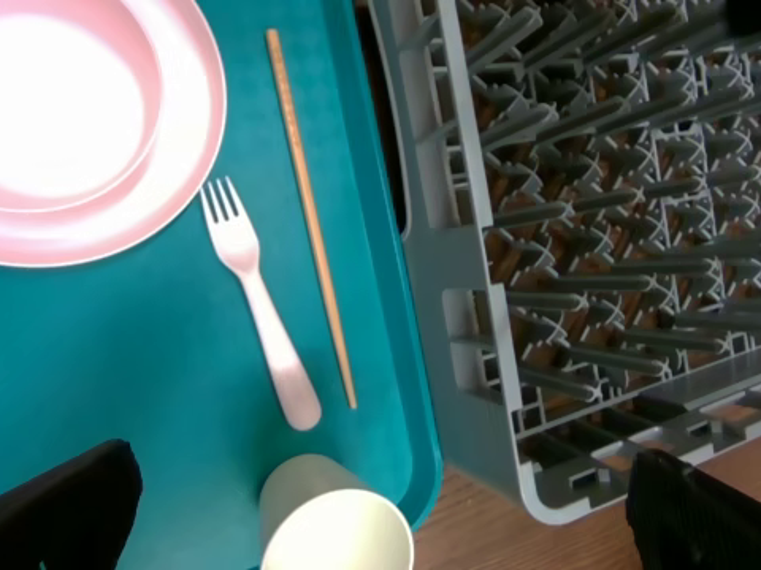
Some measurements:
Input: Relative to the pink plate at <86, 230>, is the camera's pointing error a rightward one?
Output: Yes.
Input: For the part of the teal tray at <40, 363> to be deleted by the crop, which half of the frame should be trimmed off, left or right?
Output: Left.
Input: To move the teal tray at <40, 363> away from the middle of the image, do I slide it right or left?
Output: Left.
